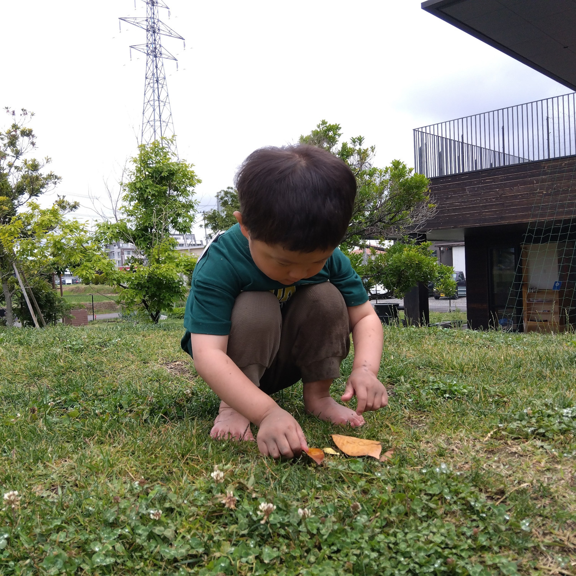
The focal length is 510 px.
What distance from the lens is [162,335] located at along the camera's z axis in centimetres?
438

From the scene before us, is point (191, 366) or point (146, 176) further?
point (146, 176)

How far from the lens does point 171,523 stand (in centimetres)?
114

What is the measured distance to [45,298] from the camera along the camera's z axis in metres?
12.1

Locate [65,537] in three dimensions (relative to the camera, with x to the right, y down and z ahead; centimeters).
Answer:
(-48, 54, 112)

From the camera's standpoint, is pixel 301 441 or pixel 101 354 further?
pixel 101 354

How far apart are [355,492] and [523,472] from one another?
0.47 m

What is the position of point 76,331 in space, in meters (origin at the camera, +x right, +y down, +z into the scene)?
(-1.84, 0.38, 4.48)

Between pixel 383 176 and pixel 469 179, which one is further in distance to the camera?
pixel 469 179

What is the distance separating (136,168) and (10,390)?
23.2 ft

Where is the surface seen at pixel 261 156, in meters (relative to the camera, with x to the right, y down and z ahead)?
(-0.08, -0.39, 1.53)

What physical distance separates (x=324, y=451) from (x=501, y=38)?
5044 mm

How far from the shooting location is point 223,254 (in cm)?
170

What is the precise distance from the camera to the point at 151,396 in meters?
2.23

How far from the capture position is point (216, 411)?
204 centimetres

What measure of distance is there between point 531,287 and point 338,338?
412 inches

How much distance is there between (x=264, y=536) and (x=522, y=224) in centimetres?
996

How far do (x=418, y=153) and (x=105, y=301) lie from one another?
2125cm

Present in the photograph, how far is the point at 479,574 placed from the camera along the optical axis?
0.98 metres

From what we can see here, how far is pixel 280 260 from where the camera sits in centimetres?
147

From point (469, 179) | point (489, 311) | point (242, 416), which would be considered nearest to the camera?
point (242, 416)

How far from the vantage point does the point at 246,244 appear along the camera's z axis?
1.70 meters

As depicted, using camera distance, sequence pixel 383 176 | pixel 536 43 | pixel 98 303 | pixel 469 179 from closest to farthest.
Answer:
pixel 536 43 → pixel 383 176 → pixel 469 179 → pixel 98 303
